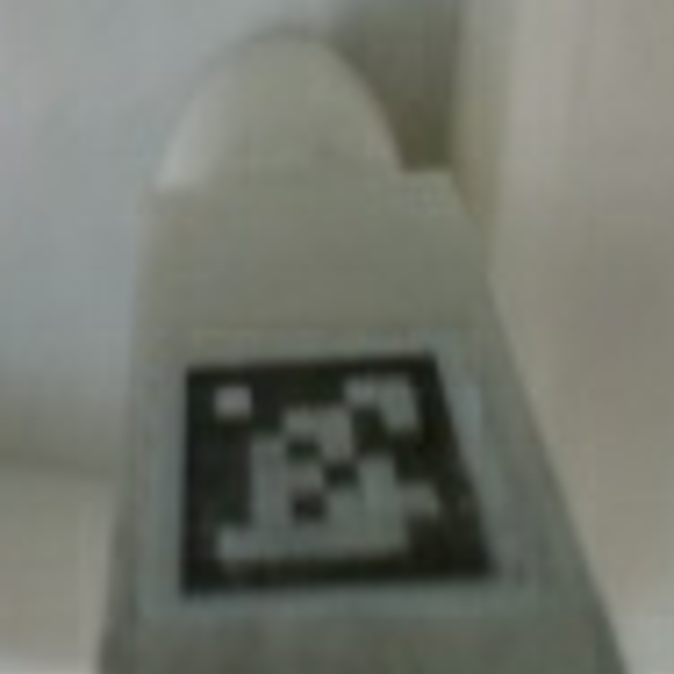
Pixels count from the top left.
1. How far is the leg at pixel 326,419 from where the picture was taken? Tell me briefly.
Looks like 8.2 centimetres.
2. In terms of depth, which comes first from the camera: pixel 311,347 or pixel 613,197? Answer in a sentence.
Pixel 311,347 is nearer.
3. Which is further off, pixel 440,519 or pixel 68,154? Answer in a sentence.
Pixel 68,154 is further away.
